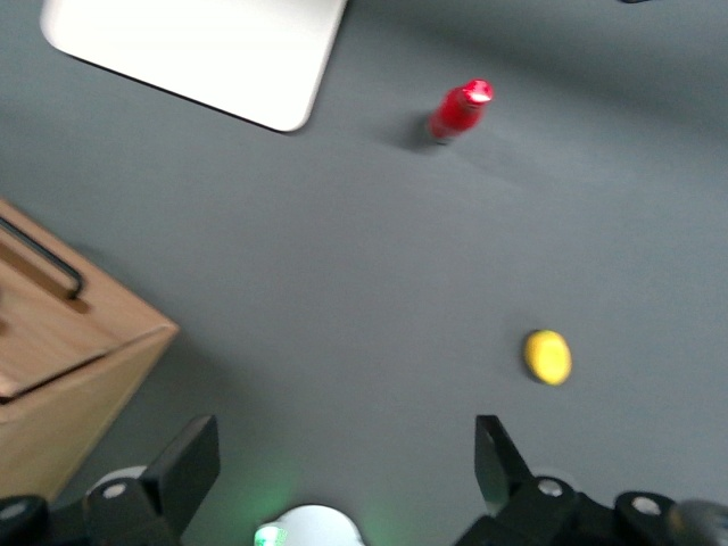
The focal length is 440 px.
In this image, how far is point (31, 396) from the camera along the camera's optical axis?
37.8 cm

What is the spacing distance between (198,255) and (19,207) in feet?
0.879

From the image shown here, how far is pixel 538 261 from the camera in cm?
67.6

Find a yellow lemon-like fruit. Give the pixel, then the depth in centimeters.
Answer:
[549, 355], 65.0 centimeters

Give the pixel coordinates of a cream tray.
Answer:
[195,44]

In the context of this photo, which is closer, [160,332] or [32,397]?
[32,397]

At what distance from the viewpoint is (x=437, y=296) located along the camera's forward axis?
2.225 feet

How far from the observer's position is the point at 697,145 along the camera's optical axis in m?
0.661

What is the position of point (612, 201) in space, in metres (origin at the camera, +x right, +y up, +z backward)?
(0.373, 0.110, -0.668)

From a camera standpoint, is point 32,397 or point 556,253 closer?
point 32,397

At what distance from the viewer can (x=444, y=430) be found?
0.706m

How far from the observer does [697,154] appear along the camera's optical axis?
663 mm

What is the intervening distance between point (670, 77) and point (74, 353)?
0.859 m

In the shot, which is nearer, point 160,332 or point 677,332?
point 160,332

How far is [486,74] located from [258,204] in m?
0.386

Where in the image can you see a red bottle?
[460, 109]

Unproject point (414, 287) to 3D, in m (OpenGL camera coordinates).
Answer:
(0.069, -0.021, -0.675)

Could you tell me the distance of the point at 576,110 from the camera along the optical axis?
649 mm

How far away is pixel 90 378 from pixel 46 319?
0.077 metres

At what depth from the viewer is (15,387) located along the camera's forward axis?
0.354 metres
